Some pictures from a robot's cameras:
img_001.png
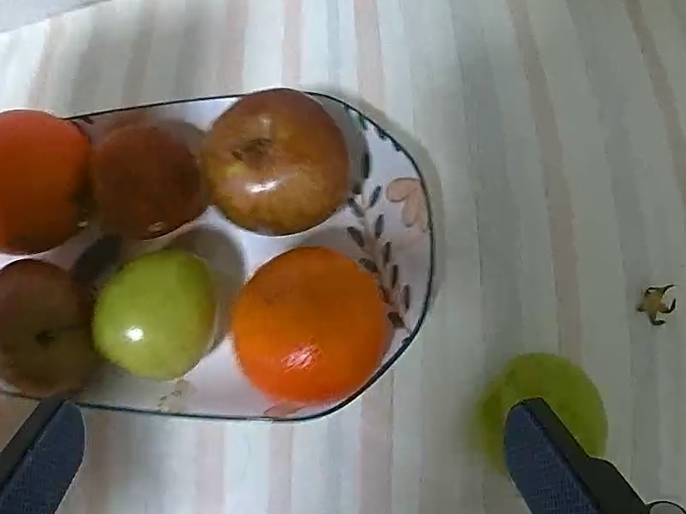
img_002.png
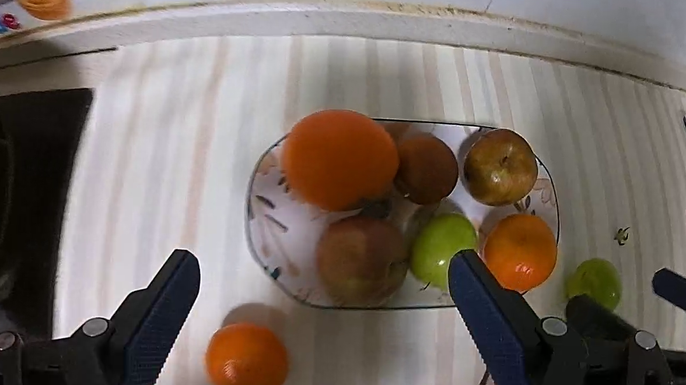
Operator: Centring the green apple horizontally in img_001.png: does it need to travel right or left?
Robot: right
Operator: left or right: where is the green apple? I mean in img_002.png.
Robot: right
